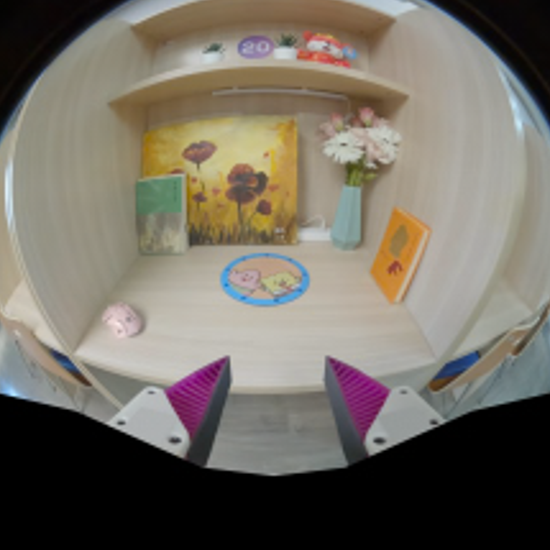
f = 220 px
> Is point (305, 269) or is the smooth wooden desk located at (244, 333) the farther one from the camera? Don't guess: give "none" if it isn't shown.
point (305, 269)
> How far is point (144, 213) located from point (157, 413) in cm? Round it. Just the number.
67
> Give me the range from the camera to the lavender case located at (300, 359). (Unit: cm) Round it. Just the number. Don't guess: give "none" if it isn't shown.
none
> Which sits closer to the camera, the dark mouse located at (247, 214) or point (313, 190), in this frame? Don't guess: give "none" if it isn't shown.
none
